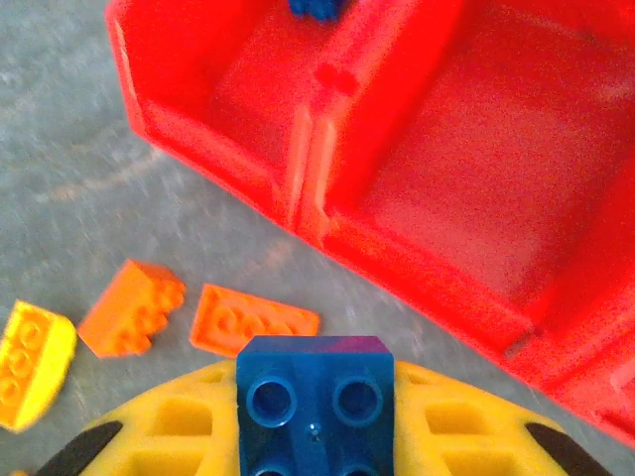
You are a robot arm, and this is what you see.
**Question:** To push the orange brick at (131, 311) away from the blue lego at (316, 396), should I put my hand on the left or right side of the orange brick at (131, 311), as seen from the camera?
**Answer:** right

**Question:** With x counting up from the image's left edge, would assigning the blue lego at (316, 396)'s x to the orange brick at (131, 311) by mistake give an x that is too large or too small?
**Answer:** too large

